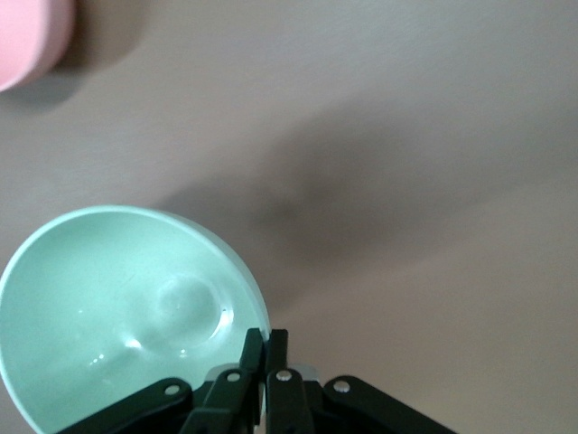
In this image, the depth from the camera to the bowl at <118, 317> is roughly 20 centimetres.
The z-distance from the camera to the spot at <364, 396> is 10 centimetres.
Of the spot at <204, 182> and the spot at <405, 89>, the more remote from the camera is the spot at <204, 182>.
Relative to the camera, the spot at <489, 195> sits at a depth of 26 centimetres.
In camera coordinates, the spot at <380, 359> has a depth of 32 centimetres.
